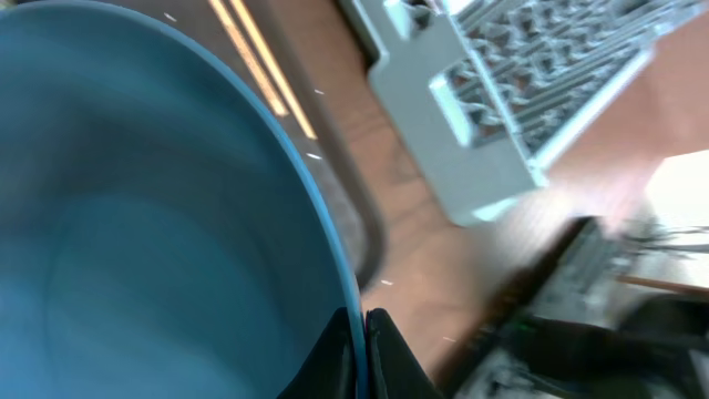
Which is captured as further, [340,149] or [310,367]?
[340,149]

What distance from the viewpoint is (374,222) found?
294 millimetres

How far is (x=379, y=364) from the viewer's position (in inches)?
2.54

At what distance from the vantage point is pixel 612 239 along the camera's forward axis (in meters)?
0.436

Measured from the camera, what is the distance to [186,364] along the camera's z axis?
138 mm

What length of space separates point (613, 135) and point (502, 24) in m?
0.259

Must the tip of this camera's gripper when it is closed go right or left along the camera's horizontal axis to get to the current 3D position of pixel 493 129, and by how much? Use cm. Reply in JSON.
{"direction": "right", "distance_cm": 10.2}

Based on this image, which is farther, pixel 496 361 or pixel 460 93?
pixel 496 361

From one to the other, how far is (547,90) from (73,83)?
0.458 meters

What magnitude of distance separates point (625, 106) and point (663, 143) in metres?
0.120

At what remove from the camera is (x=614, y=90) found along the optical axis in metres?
0.491

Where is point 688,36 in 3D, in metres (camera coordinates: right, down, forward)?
(0.492, -0.244, 0.530)

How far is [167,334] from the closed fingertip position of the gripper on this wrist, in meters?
0.087

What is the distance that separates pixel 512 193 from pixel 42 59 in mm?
278

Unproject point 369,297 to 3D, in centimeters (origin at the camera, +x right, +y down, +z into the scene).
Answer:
(0.9, 7.8, 28.7)

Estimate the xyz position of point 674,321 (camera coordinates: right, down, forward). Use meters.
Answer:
(0.215, 0.083, 0.242)

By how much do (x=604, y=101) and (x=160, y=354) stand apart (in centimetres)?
55.7

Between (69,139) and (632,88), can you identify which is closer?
(69,139)

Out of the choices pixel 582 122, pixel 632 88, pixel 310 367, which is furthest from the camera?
pixel 632 88

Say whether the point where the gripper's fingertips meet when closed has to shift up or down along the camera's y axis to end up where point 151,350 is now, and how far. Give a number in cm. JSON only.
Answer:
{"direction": "down", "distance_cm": 2.5}

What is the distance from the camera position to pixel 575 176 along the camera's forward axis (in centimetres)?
45.7

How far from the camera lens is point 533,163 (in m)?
0.259

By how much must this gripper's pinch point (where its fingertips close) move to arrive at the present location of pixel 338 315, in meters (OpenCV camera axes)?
(-0.004, -0.006, -0.010)

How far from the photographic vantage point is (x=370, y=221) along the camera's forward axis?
0.962 ft

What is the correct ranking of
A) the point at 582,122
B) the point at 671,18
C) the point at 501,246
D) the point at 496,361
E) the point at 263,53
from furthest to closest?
the point at 671,18 → the point at 582,122 → the point at 501,246 → the point at 496,361 → the point at 263,53

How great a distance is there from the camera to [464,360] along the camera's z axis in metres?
0.322

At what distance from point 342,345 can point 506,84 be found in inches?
15.85
